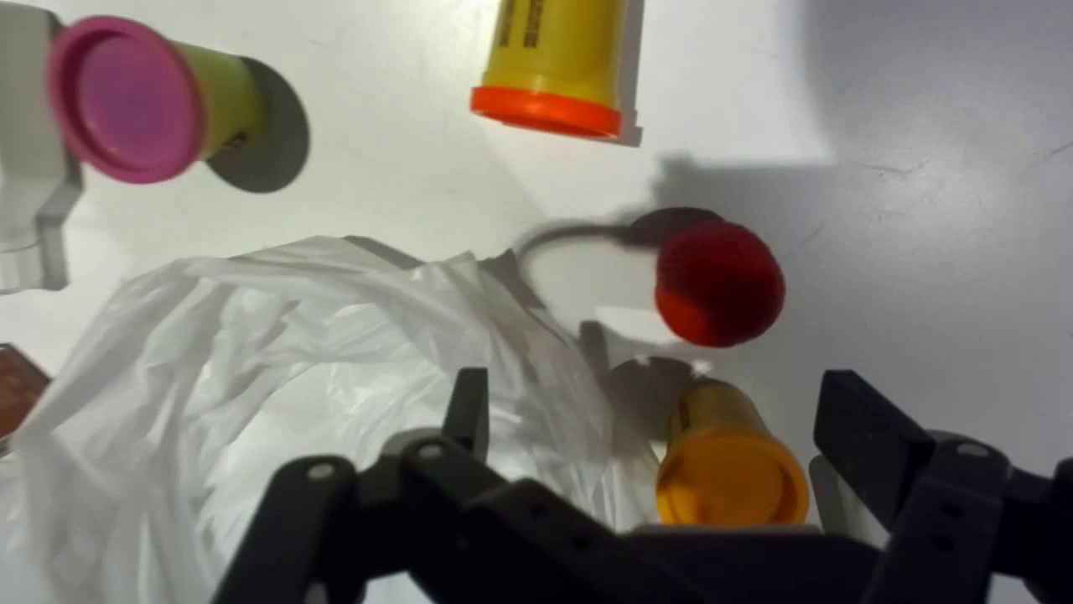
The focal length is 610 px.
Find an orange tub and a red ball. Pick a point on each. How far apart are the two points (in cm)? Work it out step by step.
Orange tub: at (730, 481), depth ≈ 19.2 cm
Red ball: at (718, 283), depth ≈ 20.0 cm
Difference in the image plane ≈ 6.2 cm
Depth difference = 20.0 − 19.2 = 0.8 cm
Total distance = √(difference in the image plane² + depth difference²) = √(6.2² + 0.8²) = 6.3 cm
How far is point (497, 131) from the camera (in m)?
0.235
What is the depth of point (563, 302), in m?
0.255
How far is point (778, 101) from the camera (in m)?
0.218
